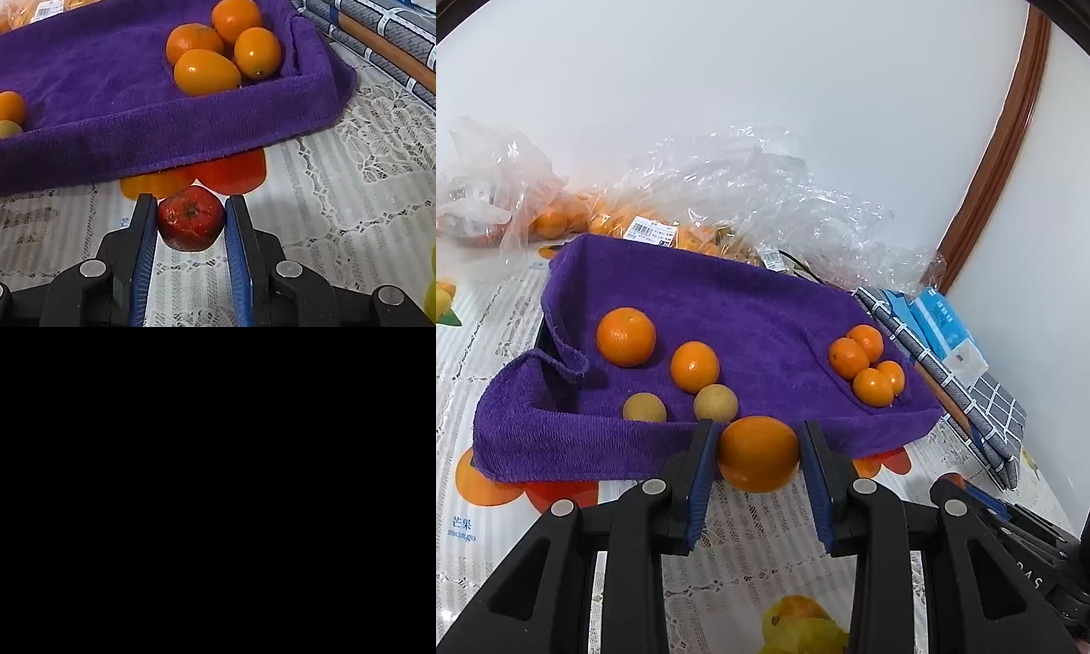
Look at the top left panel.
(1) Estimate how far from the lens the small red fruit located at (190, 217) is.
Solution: It's roughly 10.8 cm from the lens.
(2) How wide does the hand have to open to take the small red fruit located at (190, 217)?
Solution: Something like 2.4 cm.
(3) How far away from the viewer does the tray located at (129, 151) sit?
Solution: Roughly 18.1 cm from the viewpoint.
